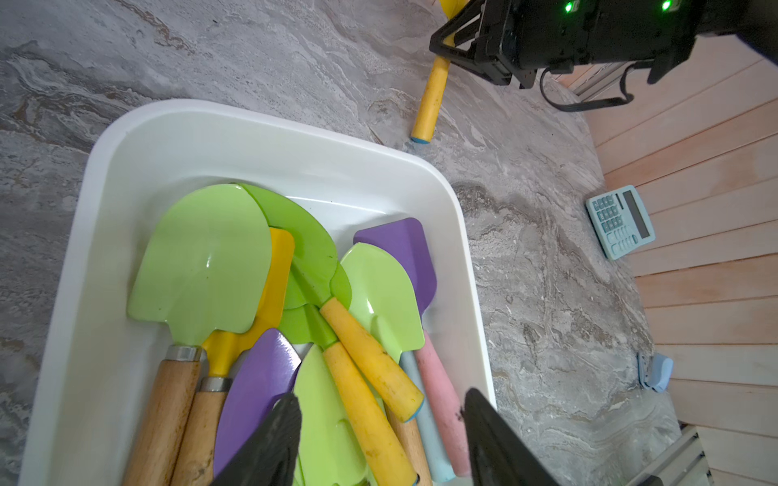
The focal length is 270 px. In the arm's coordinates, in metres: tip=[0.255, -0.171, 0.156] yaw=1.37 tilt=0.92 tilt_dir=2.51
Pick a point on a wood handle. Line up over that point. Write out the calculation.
Wood handle: at (158, 442)
Where the gripper would land: (299, 376)
Offset right in the image ≈ -0.077 m
Offset up in the image ≈ -0.027 m
Image right, in the arm's axes = (cos(yaw), sin(yaw)) = (cos(1.37), sin(1.37)) = (0.199, 0.980)
Image up, in the arm's axes = (-sin(yaw), cos(yaw)) = (-0.980, 0.199)
Move = offset right × image right + offset up × image up = -0.077 × (0.199, 0.980) + (-0.027) × (-0.980, 0.199) = (0.011, -0.081) m
Target = tip + move = (0.255, -0.171) + (0.011, -0.081) = (0.266, -0.252) m
Length of the move = √(0.011² + (-0.081)²) = 0.082 m
Already lined up (within 0.02 m)? 0.082 ≥ 0.02, so no
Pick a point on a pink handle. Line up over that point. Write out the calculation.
Pink handle: at (441, 393)
Where the gripper would land: (299, 376)
Offset right in the image ≈ 0.104 m
Offset up in the image ≈ -0.014 m
Image right, in the arm's axes = (cos(yaw), sin(yaw)) = (cos(1.37), sin(1.37)) = (0.199, 0.980)
Image up, in the arm's axes = (-sin(yaw), cos(yaw)) = (-0.980, 0.199)
Move = offset right × image right + offset up × image up = 0.104 × (0.199, 0.980) + (-0.014) × (-0.980, 0.199) = (0.034, 0.099) m
Target = tip + move = (0.255, -0.171) + (0.034, 0.099) = (0.289, -0.072) m
Length of the move = √(0.034² + 0.099²) = 0.105 m
Already lined up (within 0.02 m)? 0.105 ≥ 0.02, so no
